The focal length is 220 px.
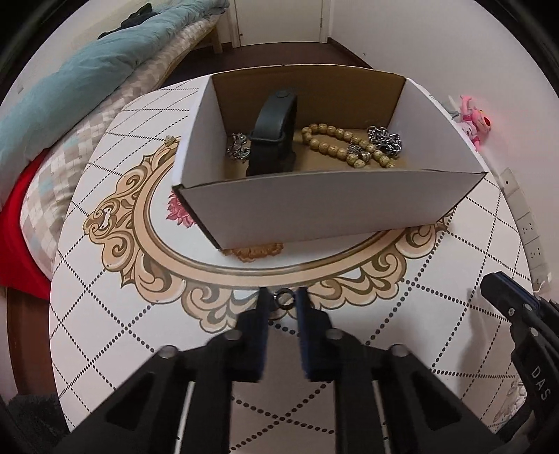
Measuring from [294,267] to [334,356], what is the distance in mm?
71

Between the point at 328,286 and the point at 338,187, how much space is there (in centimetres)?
6.6

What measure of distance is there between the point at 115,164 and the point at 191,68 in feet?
5.66

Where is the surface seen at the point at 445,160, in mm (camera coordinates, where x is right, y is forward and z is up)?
(123, 118, 57)

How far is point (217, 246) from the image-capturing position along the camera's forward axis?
0.13m

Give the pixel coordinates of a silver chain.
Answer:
[384,138]

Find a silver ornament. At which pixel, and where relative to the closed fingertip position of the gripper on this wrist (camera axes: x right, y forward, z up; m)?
(238, 147), offset (-0.038, 0.044, 0.114)

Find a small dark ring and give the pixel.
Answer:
(283, 298)

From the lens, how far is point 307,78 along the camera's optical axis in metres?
0.14

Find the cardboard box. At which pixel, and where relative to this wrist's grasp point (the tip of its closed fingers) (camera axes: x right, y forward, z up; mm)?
(314, 210), offset (17, -24, 48)

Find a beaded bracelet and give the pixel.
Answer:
[344, 145]

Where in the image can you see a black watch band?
[274,133]

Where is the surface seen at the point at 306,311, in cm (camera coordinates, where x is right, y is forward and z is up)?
(1.2, 9.7, -3.5)

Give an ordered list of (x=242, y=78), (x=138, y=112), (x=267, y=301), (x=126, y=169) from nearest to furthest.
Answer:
(x=267, y=301) < (x=242, y=78) < (x=126, y=169) < (x=138, y=112)

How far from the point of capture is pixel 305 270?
0.441 ft

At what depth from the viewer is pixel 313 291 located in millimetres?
129

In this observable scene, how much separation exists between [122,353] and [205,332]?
0.08 meters

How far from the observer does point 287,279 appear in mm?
132

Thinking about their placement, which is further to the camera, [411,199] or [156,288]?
[156,288]

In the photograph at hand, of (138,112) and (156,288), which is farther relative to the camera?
(138,112)

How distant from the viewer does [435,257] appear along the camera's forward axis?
5.32 inches

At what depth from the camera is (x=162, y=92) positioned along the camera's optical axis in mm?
249

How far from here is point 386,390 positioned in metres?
0.06
